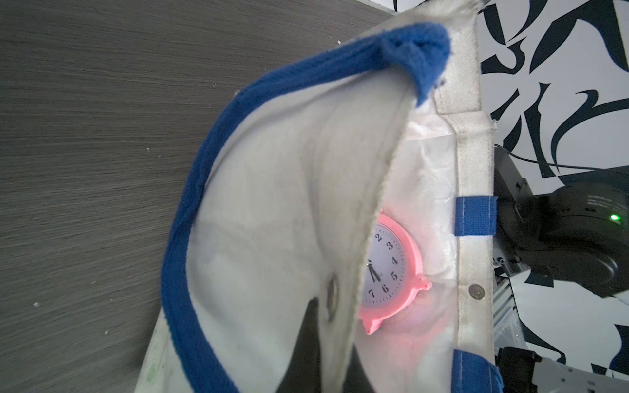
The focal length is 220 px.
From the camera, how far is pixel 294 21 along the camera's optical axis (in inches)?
15.30

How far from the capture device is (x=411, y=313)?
0.23 meters

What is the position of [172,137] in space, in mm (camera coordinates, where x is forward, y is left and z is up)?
(264, 177, 58)

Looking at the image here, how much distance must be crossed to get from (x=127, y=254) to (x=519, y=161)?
0.83 metres

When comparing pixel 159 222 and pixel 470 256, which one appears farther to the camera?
pixel 159 222

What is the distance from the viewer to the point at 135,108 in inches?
9.78

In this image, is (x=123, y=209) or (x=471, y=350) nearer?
(x=471, y=350)

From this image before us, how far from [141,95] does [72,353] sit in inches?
9.72

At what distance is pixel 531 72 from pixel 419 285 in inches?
25.20

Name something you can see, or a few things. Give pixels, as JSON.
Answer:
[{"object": "blue strap", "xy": [190, 210]}]

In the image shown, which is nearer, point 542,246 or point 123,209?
point 542,246

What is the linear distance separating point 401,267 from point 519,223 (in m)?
0.12

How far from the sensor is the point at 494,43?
0.60 m

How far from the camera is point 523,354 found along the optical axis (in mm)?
377

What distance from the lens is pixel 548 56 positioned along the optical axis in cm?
51.4

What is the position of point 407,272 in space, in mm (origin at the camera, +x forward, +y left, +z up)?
(234, -92, -83)

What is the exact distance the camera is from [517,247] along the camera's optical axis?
22.5cm

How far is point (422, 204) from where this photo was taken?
232 mm
